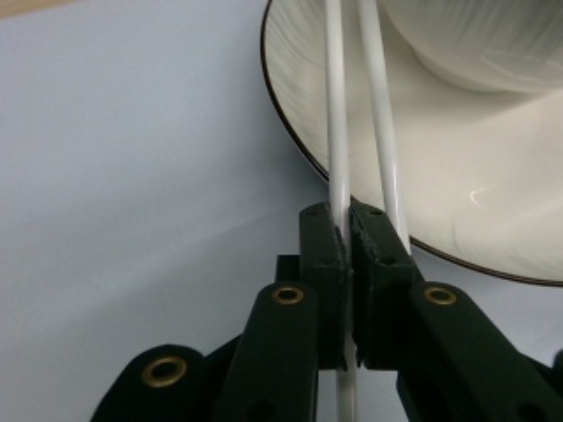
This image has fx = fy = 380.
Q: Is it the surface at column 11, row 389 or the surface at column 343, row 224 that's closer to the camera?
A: I'd say the surface at column 343, row 224.
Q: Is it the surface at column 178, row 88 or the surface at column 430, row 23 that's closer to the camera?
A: I'd say the surface at column 430, row 23.
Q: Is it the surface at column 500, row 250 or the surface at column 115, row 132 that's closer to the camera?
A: I'd say the surface at column 500, row 250.
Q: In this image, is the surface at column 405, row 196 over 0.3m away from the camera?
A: no
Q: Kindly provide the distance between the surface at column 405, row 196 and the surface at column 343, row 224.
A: About 0.051m.
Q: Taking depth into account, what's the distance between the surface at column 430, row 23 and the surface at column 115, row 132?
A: Approximately 0.126m.
